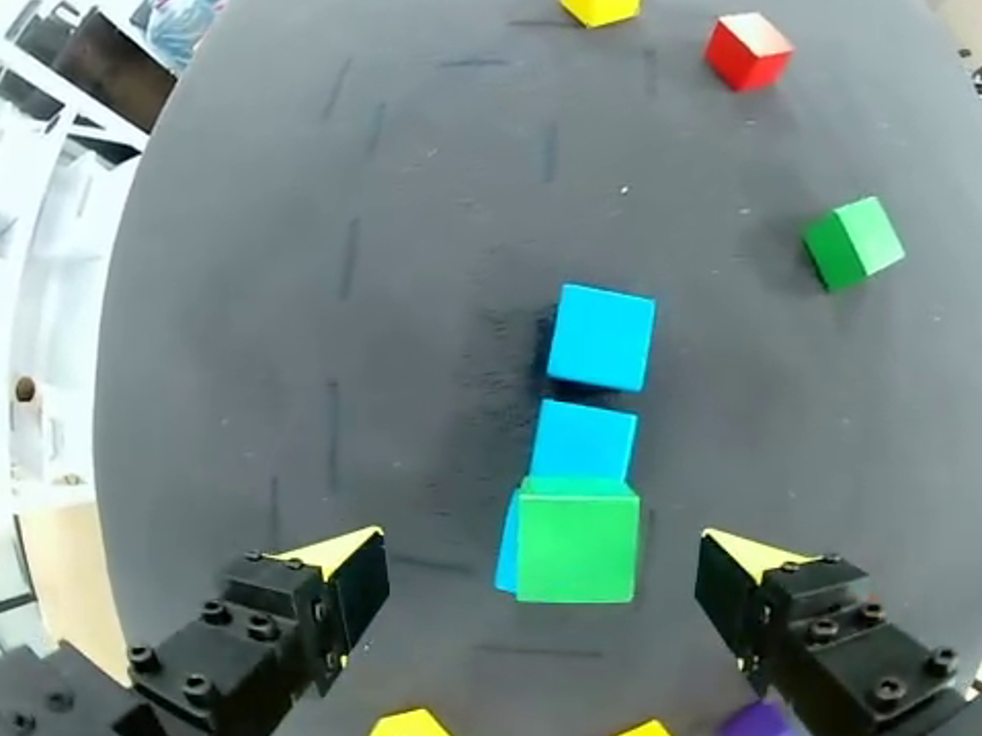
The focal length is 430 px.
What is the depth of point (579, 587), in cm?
10.0
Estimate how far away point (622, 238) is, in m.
0.165
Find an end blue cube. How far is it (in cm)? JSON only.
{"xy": [605, 326], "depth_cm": 13.3}
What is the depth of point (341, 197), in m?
0.170
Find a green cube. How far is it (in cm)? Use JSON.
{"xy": [577, 523], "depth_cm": 10.2}
